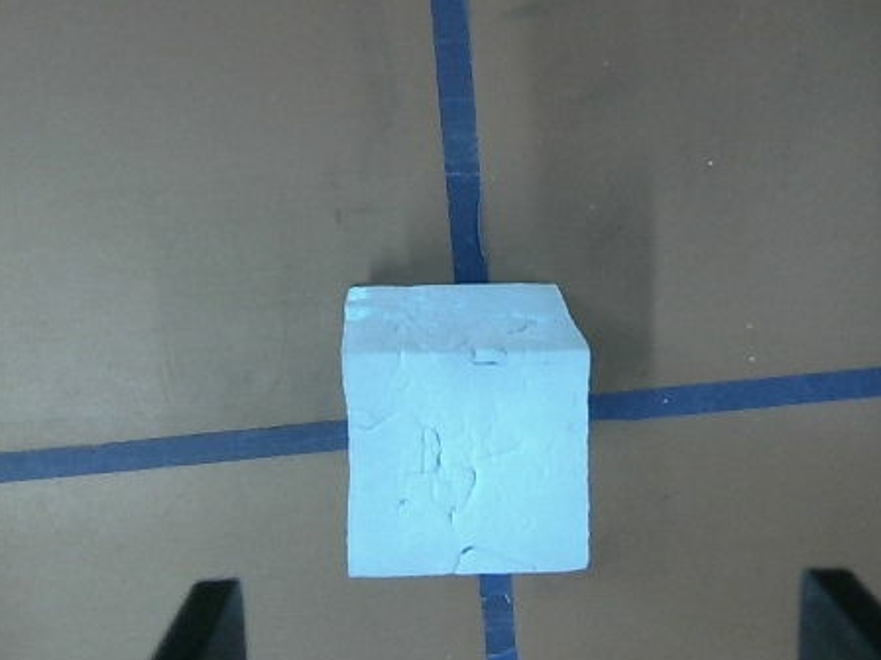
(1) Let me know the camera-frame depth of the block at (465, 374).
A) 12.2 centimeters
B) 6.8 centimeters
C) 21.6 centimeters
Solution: C) 21.6 centimeters
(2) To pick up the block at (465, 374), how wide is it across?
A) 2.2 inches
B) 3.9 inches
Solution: A) 2.2 inches
